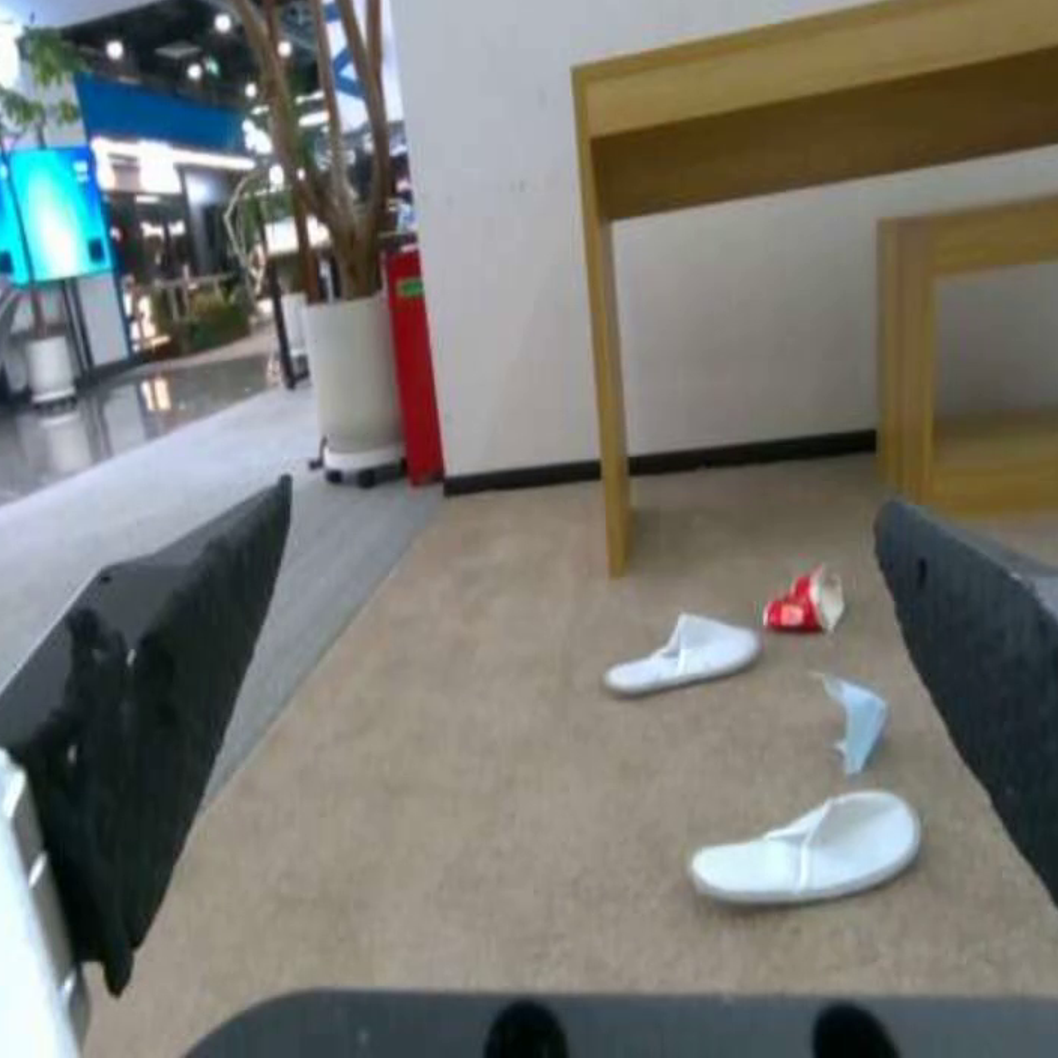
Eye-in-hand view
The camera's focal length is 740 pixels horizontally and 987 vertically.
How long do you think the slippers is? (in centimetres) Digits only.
23.6
